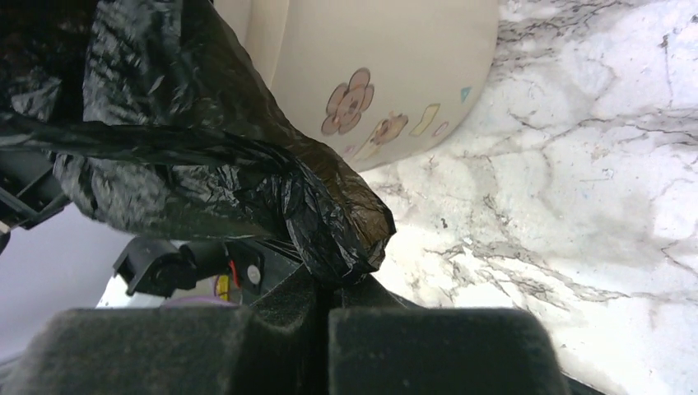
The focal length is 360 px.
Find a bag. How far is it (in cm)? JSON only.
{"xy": [134, 92], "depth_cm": 10.9}
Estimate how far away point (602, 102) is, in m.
0.24
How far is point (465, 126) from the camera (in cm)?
30.5
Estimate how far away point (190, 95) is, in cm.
10.6
